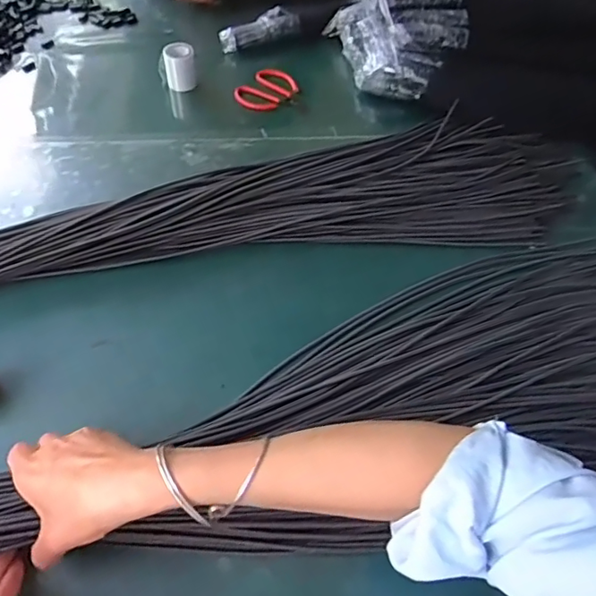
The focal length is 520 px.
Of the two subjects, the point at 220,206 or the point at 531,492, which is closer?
the point at 531,492

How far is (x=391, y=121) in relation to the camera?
29.68 inches

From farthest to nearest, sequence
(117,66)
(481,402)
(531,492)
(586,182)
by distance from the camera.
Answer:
(117,66)
(586,182)
(481,402)
(531,492)

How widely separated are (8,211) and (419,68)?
0.57 metres

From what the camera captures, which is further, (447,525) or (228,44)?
(228,44)

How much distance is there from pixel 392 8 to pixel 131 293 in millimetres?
537

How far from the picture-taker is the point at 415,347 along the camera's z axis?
0.52m

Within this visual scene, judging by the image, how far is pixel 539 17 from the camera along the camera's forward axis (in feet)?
3.06

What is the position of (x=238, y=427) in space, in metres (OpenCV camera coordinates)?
(-0.052, 0.114, 0.460)

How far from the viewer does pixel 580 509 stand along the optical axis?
264 mm

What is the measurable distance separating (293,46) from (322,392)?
0.63 m

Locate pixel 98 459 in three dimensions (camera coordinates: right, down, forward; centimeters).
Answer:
(-13.6, 11.0, 35.6)

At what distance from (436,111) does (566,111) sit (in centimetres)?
23.8

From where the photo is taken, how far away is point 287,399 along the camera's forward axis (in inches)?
18.92

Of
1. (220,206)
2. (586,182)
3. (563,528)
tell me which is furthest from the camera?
(586,182)

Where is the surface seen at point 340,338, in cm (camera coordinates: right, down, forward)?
(4.4, 4.2, 53.9)

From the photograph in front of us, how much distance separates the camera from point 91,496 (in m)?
0.35

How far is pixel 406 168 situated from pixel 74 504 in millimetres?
521

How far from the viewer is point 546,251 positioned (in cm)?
62.0

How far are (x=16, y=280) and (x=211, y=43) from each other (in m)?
0.54

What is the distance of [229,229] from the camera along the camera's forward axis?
58.7cm

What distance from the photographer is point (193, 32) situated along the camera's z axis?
88.3 centimetres
